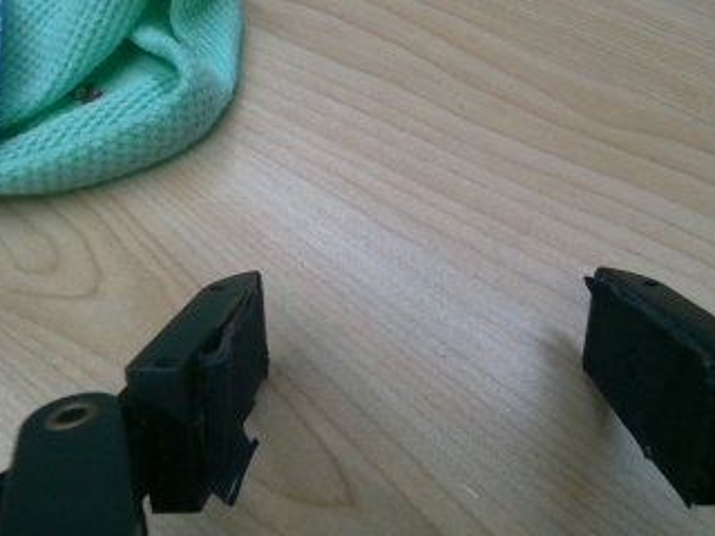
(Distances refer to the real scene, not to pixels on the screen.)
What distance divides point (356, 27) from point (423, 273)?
0.313 ft

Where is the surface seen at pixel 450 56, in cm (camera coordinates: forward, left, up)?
(15.5, -3.0, 6.8)

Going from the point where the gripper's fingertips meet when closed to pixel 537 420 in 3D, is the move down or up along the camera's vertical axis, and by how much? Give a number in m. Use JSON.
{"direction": "down", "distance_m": 0.026}

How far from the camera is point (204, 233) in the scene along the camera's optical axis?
0.419 feet

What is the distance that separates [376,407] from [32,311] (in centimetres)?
8.5

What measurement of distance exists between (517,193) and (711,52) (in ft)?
0.303

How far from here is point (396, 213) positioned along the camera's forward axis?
0.419 ft

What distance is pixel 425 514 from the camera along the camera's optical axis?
3.72 inches

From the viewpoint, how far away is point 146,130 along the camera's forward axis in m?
0.129

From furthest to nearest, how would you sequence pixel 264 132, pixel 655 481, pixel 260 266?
pixel 264 132, pixel 260 266, pixel 655 481

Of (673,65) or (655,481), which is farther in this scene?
(673,65)

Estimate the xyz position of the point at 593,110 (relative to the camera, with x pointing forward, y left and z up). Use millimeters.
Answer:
(142, -71, 48)

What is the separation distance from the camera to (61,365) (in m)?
0.113

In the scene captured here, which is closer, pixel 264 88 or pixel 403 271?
pixel 403 271

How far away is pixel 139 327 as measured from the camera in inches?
4.58

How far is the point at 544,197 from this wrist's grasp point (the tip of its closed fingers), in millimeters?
46

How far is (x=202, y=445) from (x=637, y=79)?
160 mm

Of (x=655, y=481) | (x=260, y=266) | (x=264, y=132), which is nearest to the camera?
(x=655, y=481)

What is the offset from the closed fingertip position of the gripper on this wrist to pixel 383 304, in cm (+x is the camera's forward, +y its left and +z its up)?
(0.4, 0.9, -0.2)

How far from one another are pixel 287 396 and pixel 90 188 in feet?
0.266

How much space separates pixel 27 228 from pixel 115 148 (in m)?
0.031

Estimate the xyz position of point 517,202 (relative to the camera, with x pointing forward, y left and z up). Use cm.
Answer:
(12.8, -4.3, 1.8)

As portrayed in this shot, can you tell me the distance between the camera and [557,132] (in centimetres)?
13.9

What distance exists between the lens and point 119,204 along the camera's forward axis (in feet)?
0.437

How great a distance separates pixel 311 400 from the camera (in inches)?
4.18

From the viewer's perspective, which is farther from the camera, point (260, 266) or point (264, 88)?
point (264, 88)

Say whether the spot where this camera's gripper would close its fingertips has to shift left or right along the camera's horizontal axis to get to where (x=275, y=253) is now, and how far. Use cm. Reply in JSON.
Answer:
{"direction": "left", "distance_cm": 3.6}
